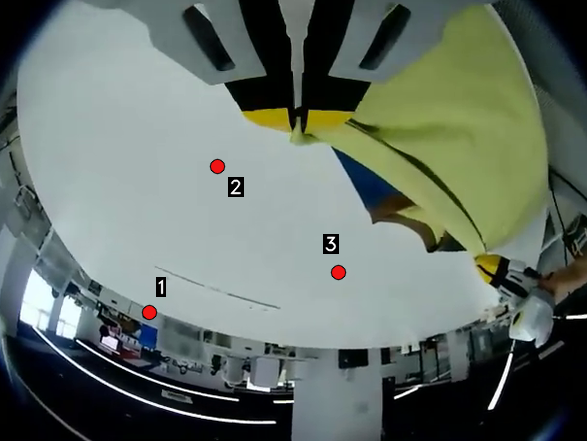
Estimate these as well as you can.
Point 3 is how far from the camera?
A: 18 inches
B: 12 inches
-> B
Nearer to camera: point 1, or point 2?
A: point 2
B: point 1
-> A
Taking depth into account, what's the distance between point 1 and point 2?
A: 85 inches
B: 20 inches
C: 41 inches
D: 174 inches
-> A
